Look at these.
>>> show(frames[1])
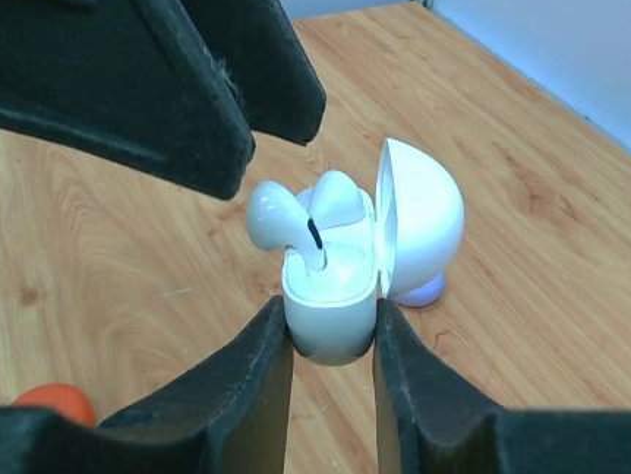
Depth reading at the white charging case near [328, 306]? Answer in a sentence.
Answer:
Its depth is about 11.5 centimeters.
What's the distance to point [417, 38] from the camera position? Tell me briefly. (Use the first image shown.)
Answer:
Roughly 76.1 centimeters.
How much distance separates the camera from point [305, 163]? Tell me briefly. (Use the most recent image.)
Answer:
55.4 centimeters.
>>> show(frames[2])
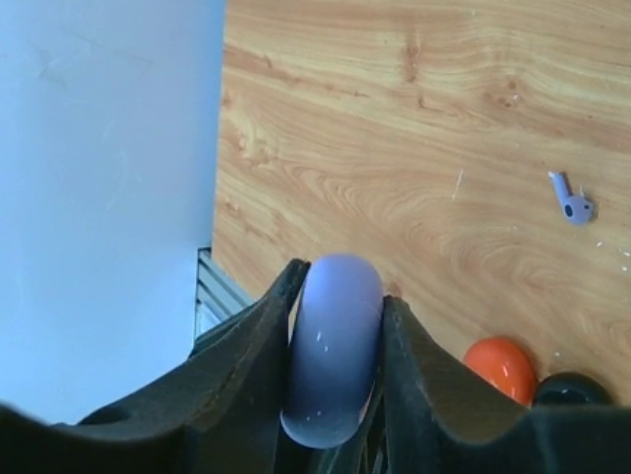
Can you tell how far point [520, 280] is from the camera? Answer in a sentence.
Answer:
It's roughly 33.5 centimeters from the lens.
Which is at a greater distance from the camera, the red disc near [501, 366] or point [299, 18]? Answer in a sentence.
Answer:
Point [299, 18], it's more distant.
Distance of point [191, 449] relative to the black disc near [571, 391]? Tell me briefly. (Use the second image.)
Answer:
27.6 centimeters
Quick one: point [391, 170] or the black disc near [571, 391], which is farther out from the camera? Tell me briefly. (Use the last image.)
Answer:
Looks like point [391, 170].
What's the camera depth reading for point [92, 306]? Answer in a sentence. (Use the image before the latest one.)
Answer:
It's about 42.3 centimeters away.
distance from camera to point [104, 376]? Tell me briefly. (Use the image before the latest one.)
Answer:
Around 38.3 centimeters.
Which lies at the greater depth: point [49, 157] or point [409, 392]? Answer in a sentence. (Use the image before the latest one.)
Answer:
The farther one is point [49, 157].
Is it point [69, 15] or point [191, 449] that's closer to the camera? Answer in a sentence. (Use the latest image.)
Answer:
Point [191, 449] is closest.
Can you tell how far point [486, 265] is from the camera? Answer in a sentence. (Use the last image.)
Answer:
It's about 35.6 centimeters away.
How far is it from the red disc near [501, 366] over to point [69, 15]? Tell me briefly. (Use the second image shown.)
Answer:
About 54.1 centimeters.
